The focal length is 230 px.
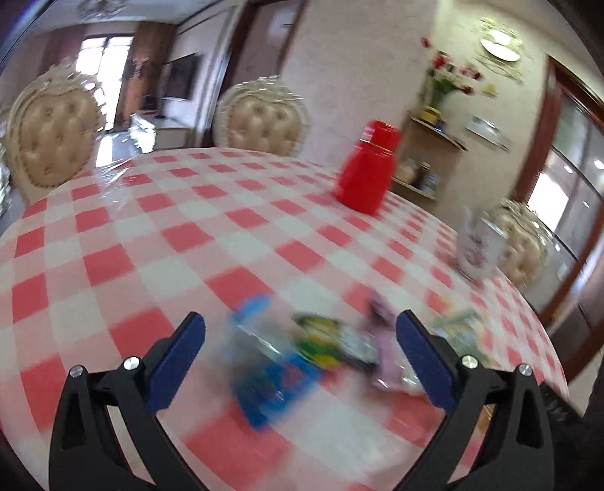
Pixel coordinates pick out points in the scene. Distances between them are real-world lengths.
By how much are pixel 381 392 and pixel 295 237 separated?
0.249 meters

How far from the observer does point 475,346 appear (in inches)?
7.38

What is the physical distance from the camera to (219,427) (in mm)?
117

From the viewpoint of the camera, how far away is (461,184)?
3.704ft

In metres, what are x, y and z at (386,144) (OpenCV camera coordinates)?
(0.206, -0.252, 0.497)

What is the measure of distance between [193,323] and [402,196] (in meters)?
1.328

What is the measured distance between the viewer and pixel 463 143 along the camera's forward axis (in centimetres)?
103.8

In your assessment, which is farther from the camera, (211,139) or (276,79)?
(211,139)

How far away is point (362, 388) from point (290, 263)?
0.177m

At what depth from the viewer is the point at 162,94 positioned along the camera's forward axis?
2839 millimetres

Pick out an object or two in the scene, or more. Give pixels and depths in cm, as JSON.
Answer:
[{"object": "pink packet", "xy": [389, 351], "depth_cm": 20.1}, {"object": "red lidded jar", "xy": [368, 168], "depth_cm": 51.0}, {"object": "green-and-yellow packet", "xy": [328, 340], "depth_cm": 19.3}, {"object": "red-and-white checked table", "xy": [143, 234], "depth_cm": 24.6}, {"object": "wooden corner shelf", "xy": [426, 159], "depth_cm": 116.0}, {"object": "blue packet", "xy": [272, 385], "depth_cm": 13.1}]

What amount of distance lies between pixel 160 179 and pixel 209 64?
104.33 inches

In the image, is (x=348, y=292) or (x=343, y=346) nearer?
(x=343, y=346)

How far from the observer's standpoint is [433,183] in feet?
3.745

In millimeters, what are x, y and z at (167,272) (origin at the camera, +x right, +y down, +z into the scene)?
(-141, 26, 216)

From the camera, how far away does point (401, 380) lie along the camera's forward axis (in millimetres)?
169

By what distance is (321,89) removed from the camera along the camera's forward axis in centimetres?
120.6

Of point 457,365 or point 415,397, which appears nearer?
point 457,365
